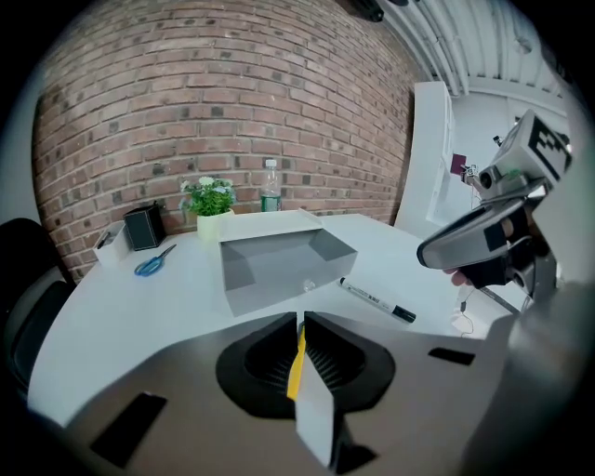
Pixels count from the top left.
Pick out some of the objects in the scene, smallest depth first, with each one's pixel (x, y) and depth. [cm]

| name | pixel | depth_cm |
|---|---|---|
| black and white marker | [397, 310] | 19.0 |
| gray open box | [259, 271] | 26.9 |
| potted white flower plant | [211, 199] | 34.1 |
| white container | [207, 227] | 35.6 |
| clear plastic bottle | [271, 190] | 41.8 |

